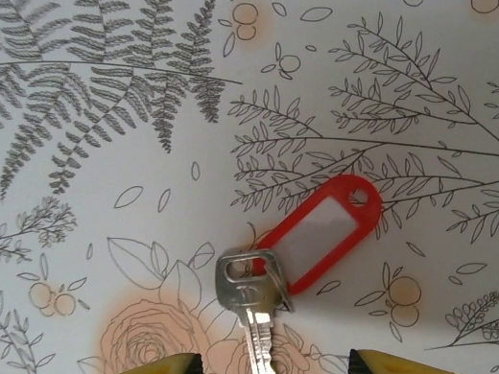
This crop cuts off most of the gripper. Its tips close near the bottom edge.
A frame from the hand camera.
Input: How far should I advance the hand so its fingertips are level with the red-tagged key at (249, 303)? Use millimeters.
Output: 34 millimeters
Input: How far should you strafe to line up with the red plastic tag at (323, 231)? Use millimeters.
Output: Right by 17 millimeters
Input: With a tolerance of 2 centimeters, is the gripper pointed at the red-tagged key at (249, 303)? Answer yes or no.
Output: Yes
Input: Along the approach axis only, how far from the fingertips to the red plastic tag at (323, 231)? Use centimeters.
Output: 4.3 centimeters
